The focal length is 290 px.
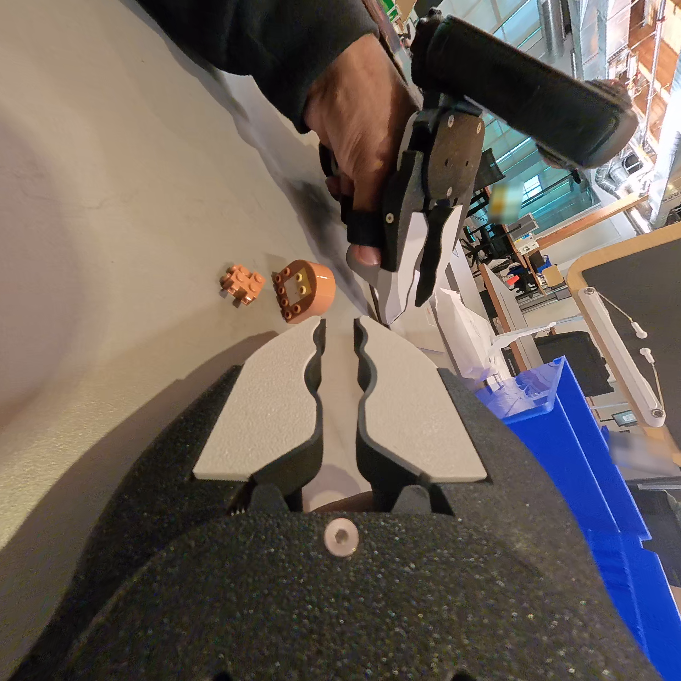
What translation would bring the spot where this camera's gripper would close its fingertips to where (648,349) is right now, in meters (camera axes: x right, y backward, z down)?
(0.431, -0.255, 0.022)

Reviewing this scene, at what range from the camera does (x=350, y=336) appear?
0.22m

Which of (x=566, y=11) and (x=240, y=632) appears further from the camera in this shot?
(x=566, y=11)

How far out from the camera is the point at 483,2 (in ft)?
16.24

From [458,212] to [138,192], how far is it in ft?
0.70

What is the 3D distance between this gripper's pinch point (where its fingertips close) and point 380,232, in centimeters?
9.0

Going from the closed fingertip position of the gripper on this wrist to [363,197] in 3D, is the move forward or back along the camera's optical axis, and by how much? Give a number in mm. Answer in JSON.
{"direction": "forward", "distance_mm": 51}

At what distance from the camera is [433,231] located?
0.756 feet

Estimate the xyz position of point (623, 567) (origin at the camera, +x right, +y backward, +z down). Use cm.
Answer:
(27.5, -27.8, 22.1)

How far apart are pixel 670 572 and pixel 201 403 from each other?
2.64 m

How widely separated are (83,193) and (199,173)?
0.212ft

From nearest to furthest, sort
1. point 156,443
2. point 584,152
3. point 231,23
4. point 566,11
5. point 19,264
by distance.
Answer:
point 156,443 → point 19,264 → point 584,152 → point 231,23 → point 566,11

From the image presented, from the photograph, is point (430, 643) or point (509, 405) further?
point (509, 405)

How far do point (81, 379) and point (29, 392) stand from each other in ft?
0.04

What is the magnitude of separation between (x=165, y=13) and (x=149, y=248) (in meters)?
0.17

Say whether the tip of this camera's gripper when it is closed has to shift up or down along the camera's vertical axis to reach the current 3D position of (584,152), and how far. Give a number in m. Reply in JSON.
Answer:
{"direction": "up", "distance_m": 0.078}

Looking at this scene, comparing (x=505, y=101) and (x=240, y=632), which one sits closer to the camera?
(x=240, y=632)

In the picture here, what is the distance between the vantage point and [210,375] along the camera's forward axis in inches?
5.01

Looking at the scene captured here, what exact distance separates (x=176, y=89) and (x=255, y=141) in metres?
0.05

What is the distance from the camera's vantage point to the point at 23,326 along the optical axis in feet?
0.29

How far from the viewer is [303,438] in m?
0.07

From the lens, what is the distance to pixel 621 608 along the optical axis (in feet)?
0.79

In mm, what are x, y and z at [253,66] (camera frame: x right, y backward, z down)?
(-59, -191, -183)

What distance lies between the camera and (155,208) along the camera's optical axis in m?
0.14

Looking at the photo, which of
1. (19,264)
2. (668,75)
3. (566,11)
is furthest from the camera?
(566,11)

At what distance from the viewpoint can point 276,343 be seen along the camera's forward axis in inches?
4.15

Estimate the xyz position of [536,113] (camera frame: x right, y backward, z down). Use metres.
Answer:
(0.095, -0.138, -0.110)
